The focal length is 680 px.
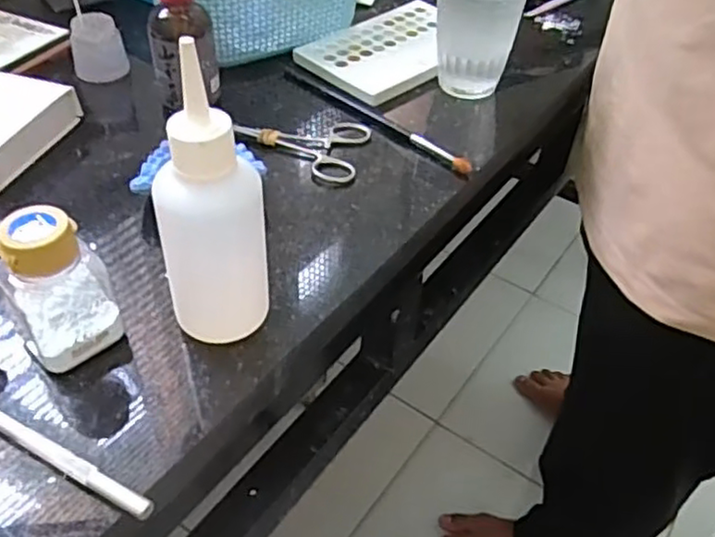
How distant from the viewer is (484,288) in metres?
1.569

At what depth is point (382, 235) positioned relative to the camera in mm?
409

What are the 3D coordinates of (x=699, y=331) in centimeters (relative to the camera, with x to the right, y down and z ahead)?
(23.9, 4.4, 47.6)

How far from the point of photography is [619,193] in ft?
1.649

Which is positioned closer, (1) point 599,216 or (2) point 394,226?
(2) point 394,226

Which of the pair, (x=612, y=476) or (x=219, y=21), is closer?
(x=219, y=21)

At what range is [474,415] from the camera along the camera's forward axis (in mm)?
1264

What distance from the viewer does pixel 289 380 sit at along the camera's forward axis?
350mm

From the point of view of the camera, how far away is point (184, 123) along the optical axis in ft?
0.898

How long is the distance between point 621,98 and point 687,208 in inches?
3.95

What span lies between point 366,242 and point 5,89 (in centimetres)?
27.8

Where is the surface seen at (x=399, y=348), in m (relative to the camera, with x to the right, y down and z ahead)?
(0.031, 0.059, 0.502)

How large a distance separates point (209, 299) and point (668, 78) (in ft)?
1.076

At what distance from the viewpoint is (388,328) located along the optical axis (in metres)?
0.479

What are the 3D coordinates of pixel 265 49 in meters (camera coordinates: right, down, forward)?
(-0.075, -0.177, 0.552)

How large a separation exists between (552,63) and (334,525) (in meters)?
0.807

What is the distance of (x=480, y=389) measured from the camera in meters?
1.310

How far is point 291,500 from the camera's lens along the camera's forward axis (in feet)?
1.443

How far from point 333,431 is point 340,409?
1.8 centimetres

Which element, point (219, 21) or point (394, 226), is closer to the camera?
point (394, 226)

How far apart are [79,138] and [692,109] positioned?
0.411 metres

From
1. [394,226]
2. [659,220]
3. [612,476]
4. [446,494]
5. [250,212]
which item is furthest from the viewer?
[446,494]

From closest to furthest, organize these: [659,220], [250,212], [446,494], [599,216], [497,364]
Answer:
1. [250,212]
2. [659,220]
3. [599,216]
4. [446,494]
5. [497,364]
